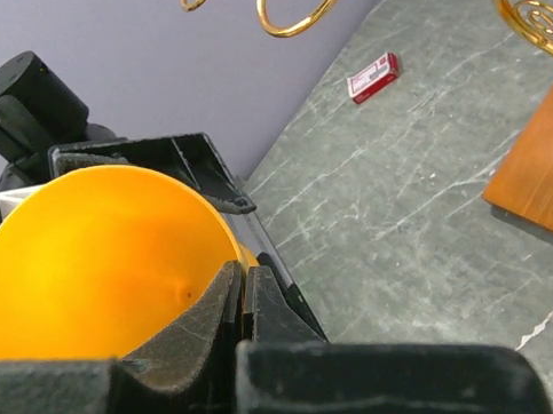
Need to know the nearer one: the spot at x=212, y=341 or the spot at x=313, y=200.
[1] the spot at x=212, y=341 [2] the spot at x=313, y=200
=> 1
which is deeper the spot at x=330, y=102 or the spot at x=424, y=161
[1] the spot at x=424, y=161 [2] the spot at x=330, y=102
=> 2
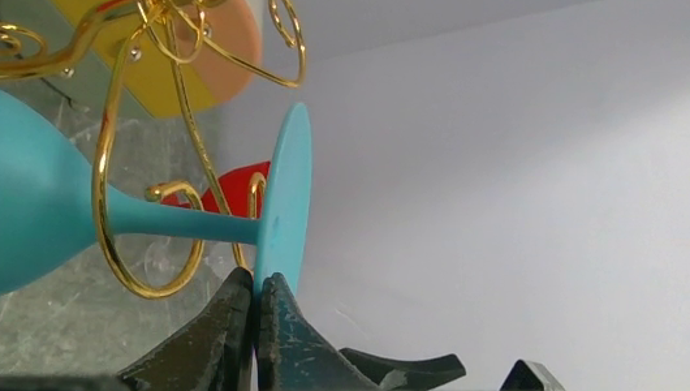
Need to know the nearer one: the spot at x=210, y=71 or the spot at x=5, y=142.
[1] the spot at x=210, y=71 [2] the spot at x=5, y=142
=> 2
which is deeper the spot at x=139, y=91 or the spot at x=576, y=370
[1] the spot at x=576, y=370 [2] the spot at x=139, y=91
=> 1
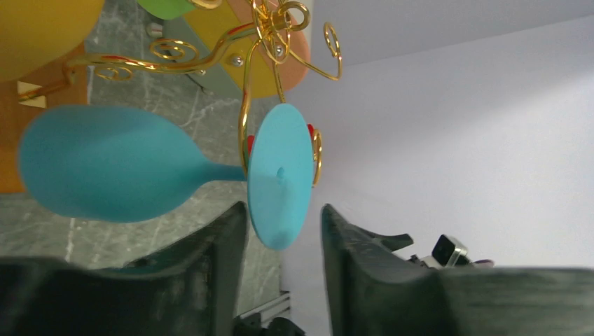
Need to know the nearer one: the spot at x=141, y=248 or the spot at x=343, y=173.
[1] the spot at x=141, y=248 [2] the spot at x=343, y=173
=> 1
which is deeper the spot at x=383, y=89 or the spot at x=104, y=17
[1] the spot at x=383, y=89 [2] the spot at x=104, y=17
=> 1
